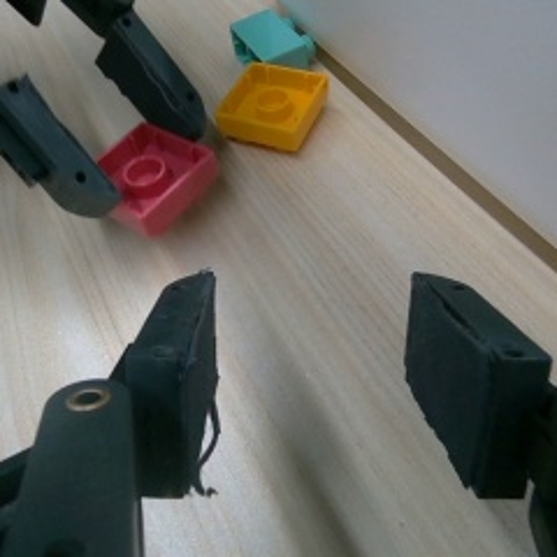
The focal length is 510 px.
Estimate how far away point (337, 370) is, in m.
0.14
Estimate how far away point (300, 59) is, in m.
0.20
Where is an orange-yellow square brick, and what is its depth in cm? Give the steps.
Location: (268, 112)
Endpoints: (227, 94), (315, 115)
Span in the image = sqrt((315 - 227)**2 + (115 - 94)**2) = 90 px
Actual span ~ 3.4 cm
Depth = focal length * actual span / span in the image = 510 * 3.4 / 90 = 19.3 cm
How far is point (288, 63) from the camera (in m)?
0.20
